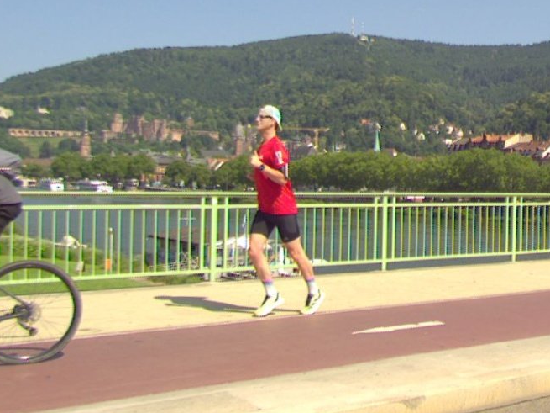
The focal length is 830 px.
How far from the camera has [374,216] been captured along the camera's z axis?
11.3m

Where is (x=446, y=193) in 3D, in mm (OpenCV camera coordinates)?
(2462, -180, 11916)

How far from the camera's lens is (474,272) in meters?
11.0

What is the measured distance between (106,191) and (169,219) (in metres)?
0.76

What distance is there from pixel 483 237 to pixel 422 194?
1.41 m

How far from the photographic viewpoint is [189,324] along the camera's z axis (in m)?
7.72

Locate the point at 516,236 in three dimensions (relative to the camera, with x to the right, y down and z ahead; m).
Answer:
(3.72, 0.46, 12.58)

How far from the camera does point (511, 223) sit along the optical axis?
489 inches

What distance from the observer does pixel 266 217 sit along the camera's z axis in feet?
26.6

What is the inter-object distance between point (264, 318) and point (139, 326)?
107 cm

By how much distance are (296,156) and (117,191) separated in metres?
2.77

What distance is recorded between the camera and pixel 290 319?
7875 mm

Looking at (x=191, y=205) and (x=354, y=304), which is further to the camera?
(x=191, y=205)

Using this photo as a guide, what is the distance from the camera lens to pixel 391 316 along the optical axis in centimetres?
790

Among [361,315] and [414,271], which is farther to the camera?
[414,271]

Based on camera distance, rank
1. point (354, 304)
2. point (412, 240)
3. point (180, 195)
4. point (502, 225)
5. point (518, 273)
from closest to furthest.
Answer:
point (354, 304), point (180, 195), point (518, 273), point (412, 240), point (502, 225)

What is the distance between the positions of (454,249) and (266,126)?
5.21 m

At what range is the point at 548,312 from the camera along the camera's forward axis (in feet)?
26.2

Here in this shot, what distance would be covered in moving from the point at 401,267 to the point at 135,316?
4.68m

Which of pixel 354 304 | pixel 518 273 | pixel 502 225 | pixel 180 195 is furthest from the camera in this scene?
pixel 502 225

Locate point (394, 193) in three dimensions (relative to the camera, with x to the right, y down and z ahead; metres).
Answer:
(1.64, -0.16, 11.51)

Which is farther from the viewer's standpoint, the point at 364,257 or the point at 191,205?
the point at 364,257

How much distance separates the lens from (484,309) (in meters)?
8.21
